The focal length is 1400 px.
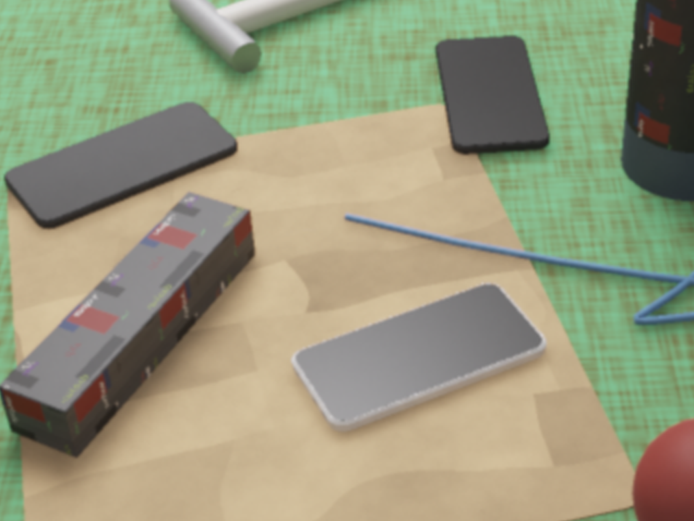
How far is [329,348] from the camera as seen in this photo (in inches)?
32.96

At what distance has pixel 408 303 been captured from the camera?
876 mm

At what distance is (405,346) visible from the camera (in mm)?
835

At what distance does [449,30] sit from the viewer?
3.695 feet

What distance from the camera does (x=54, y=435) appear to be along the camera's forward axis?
2.581ft

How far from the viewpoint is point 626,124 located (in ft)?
3.12

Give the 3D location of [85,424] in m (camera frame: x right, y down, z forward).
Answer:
(-0.147, 0.092, 0.788)

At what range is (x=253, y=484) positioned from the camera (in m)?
0.77

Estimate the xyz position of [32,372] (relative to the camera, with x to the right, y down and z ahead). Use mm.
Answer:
(-177, 63, 791)

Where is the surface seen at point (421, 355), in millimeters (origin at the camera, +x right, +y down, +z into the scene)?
(44, 57, 828)

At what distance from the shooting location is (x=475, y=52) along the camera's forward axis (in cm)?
108.0

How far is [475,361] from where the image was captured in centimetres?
82.3

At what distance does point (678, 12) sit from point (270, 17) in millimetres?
383
